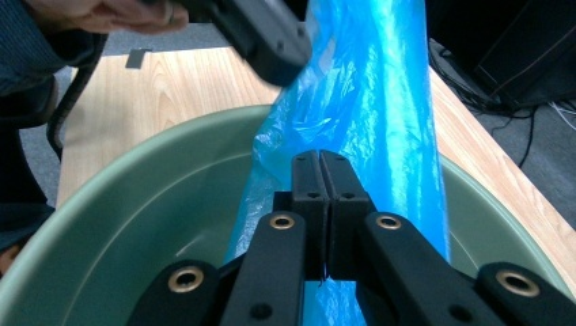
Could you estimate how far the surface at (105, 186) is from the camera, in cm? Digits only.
12.4

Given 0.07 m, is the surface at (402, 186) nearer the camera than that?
no

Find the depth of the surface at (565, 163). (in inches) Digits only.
52.6

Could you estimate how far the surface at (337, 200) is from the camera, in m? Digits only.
0.077

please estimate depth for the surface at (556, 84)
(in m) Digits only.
1.342

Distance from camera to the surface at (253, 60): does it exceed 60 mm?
yes

